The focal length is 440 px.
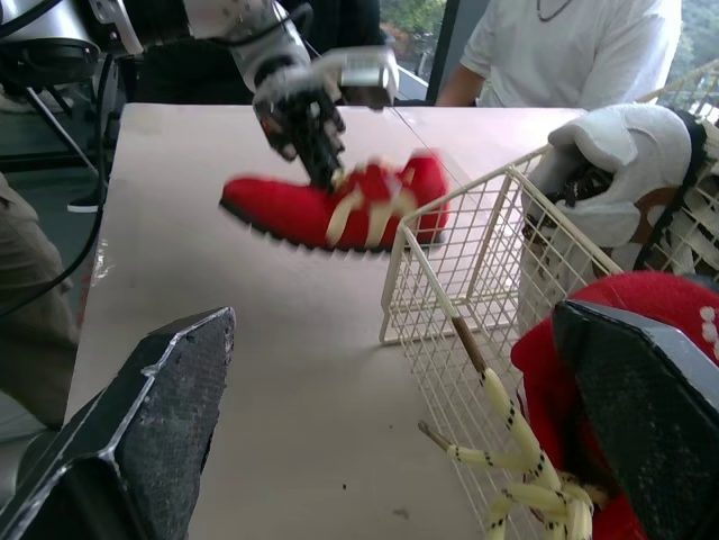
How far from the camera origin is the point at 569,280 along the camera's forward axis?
227mm

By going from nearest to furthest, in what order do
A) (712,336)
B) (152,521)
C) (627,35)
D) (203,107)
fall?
1. (152,521)
2. (712,336)
3. (203,107)
4. (627,35)

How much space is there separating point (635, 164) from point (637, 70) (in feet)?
2.658

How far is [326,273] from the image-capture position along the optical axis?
376 mm

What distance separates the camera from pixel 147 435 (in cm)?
6.3

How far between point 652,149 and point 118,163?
481 millimetres

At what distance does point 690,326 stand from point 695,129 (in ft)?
0.427

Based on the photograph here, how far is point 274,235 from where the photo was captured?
0.306m

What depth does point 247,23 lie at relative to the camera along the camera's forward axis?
13.28 inches

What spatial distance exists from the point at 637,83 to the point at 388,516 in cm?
91.6

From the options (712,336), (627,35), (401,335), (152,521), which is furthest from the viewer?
(627,35)

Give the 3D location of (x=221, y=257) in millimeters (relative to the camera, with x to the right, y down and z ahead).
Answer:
(-118, -13, 376)

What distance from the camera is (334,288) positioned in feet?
1.199

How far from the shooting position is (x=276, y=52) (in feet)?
1.136

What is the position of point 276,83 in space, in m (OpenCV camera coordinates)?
(-0.061, -0.140, 0.325)

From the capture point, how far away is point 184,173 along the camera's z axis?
0.465 m

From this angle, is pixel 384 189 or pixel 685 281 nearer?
pixel 685 281

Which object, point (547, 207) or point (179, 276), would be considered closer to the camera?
point (547, 207)

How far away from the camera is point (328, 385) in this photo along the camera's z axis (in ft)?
0.985

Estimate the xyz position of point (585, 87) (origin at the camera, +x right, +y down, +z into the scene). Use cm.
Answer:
(46.4, -37.9, 88.8)

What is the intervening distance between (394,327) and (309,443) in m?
0.111

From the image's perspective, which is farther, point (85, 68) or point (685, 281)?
point (85, 68)

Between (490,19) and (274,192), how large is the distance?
1016 mm
